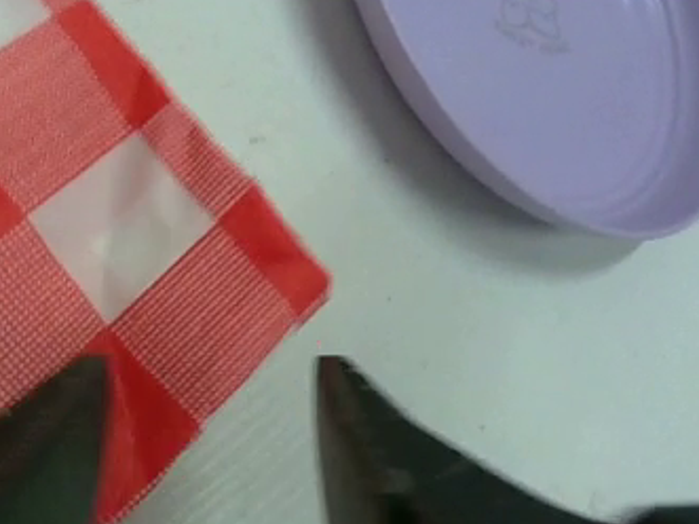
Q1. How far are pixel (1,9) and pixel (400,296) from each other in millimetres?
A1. around 137 mm

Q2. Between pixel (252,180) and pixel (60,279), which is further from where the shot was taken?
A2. pixel (252,180)

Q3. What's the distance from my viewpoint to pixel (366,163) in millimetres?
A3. around 258 mm

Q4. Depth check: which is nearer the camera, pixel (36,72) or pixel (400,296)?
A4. pixel (36,72)

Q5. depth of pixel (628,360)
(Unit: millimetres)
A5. around 312 mm

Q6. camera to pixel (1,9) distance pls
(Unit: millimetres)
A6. around 187 mm

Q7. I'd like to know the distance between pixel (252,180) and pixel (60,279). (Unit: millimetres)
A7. around 64 mm

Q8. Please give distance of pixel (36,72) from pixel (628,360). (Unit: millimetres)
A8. around 228 mm

